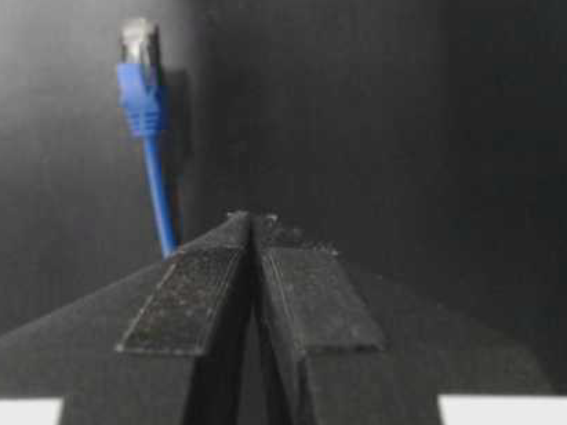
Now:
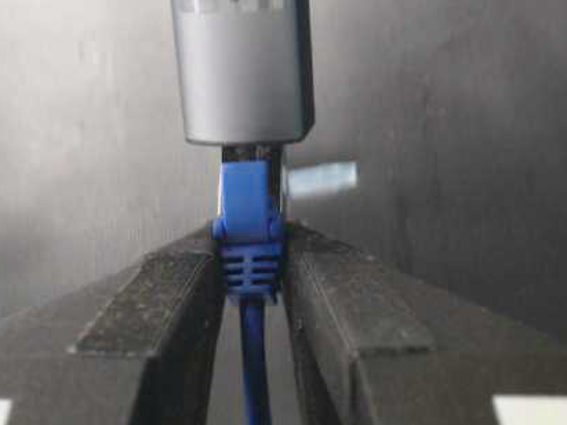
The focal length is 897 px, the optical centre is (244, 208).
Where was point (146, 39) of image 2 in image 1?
out of view
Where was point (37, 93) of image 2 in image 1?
out of view
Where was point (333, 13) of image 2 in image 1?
out of view
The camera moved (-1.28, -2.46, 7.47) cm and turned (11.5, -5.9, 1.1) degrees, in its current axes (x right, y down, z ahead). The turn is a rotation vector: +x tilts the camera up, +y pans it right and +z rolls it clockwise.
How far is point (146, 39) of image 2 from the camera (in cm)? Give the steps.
Match in image 1: out of view, so can't triangulate
Estimated depth ≈ 19.5 cm
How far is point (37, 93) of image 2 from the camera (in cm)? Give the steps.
Match in image 1: out of view, so can't triangulate
Estimated depth ≈ 19.6 cm
